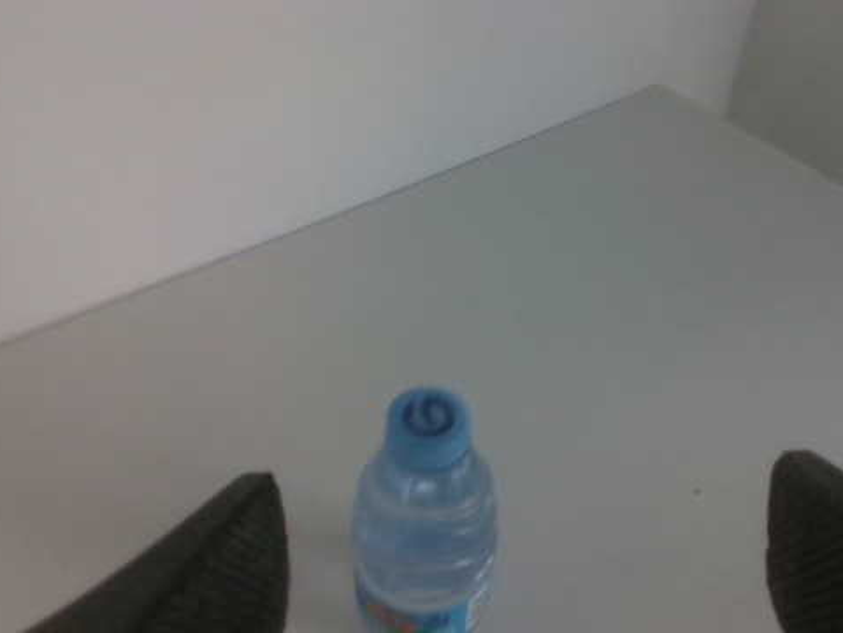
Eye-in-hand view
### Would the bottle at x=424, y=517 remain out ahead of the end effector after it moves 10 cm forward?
yes

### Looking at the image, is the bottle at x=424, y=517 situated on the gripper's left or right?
left

